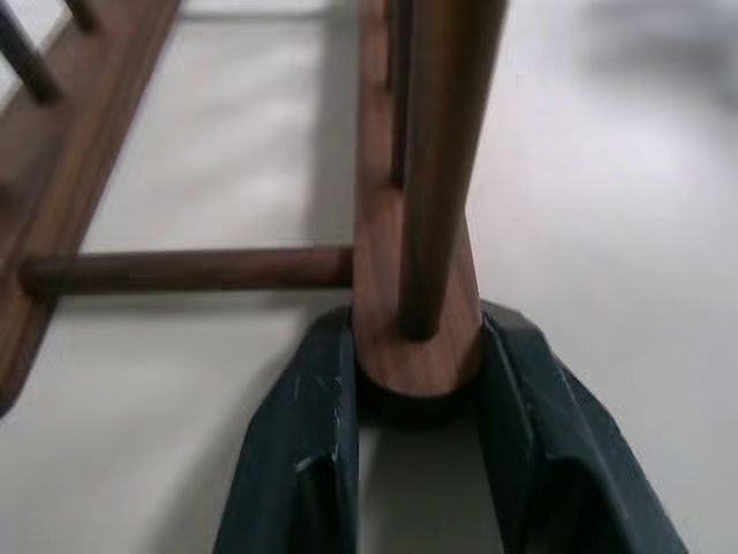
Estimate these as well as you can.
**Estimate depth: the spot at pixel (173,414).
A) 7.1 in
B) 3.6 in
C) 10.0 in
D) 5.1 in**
B) 3.6 in

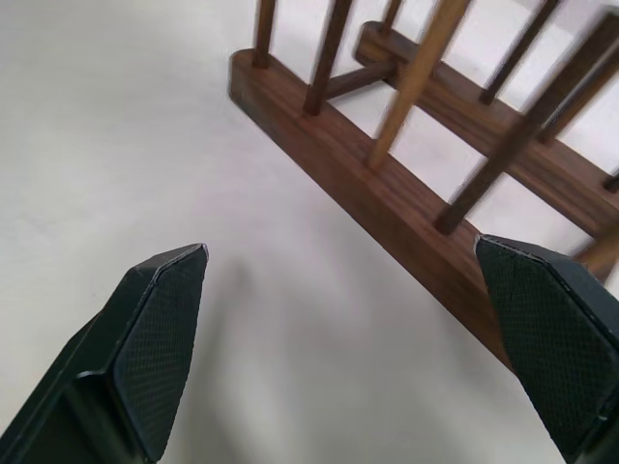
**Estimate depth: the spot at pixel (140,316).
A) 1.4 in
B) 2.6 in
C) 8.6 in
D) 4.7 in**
B) 2.6 in

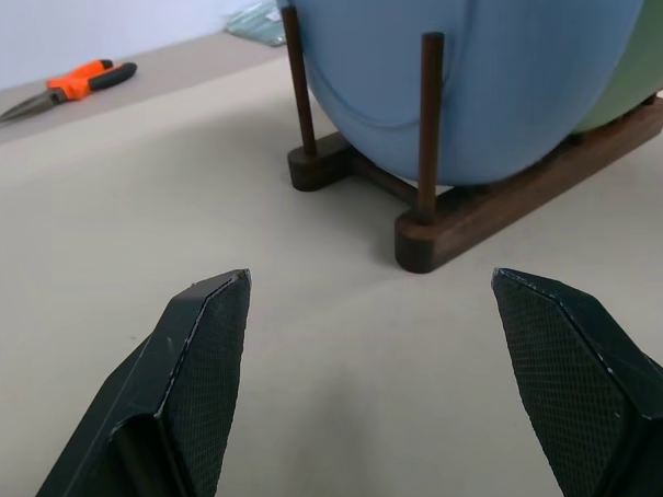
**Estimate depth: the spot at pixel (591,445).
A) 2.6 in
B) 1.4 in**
A) 2.6 in

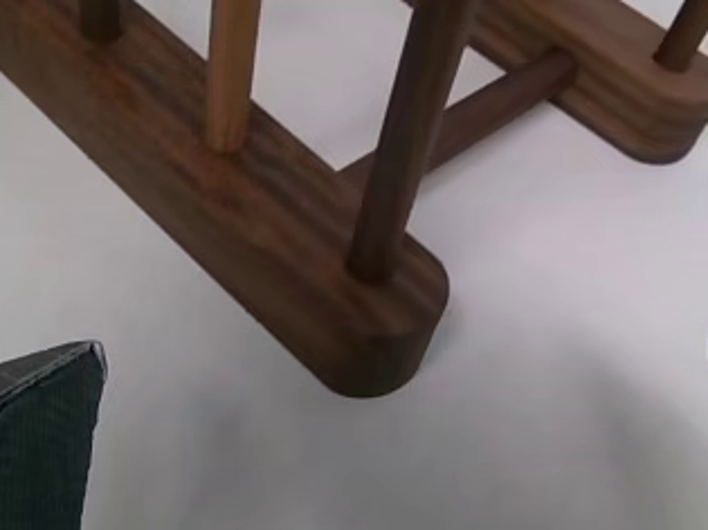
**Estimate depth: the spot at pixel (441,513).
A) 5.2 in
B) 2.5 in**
A) 5.2 in

